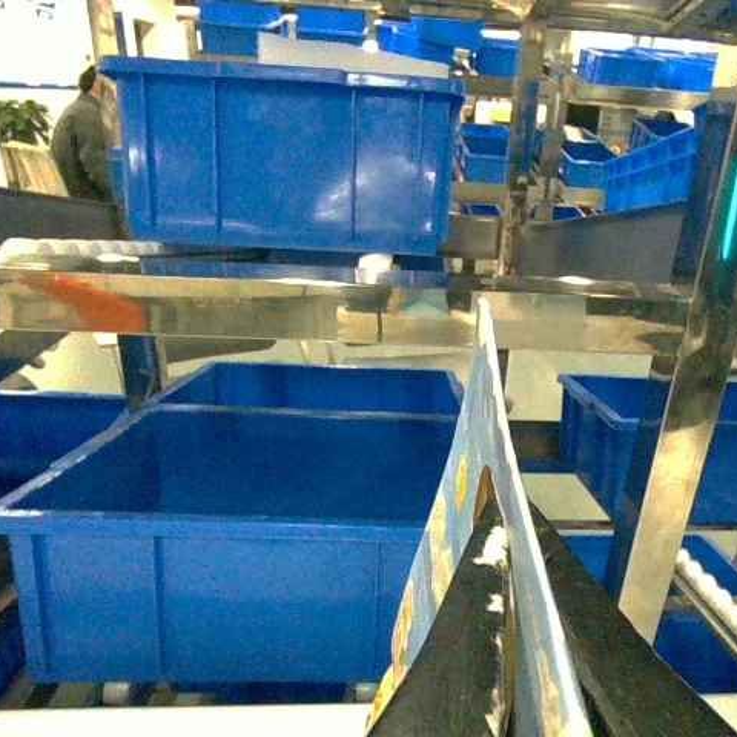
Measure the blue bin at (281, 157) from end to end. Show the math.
Physical size ≈ 31.9 cm
Edge pixels: (125, 149), (451, 166)
Size in pixels = √((451 - 125)² + (166 - 149)²) = 326 px
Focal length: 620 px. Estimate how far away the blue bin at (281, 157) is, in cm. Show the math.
Distance from the camera = focal length · physical size / size in pixels = 620 · 31.9 / 326 = 60.7 cm
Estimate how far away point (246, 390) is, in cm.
111.2
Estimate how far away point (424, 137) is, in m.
0.618
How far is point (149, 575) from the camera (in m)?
0.523
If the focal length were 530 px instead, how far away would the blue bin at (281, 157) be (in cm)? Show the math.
Distance from the camera = focal length · physical size / size in pixels = 530 · 31.9 / 326 = 51.9 cm
